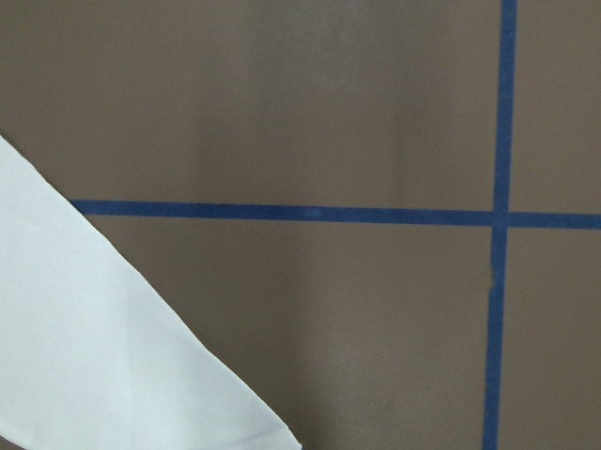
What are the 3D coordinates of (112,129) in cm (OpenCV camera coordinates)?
(-12.6, -6.3, 28.9)

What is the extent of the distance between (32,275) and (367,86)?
10.13 inches

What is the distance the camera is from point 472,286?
0.927 feet

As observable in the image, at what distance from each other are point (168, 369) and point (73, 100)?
19.1 cm

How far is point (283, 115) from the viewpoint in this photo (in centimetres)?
28.4

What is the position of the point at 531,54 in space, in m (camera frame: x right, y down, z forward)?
(0.146, -0.107, 0.274)

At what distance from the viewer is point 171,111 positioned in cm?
28.7

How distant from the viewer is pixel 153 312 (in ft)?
0.958

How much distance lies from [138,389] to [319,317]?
0.133 m

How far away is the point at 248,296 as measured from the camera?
0.953 ft

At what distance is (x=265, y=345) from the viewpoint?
11.48 inches

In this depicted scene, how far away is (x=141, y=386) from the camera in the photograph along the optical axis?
11.57 inches

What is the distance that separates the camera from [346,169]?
28.3 cm

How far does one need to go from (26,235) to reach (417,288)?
0.264 metres

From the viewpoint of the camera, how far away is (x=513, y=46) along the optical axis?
27.5 cm

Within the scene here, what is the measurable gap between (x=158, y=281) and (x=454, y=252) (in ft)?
0.649

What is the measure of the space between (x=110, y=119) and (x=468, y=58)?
236mm

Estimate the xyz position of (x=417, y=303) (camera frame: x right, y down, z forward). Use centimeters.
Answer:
(7.6, 5.2, 28.5)
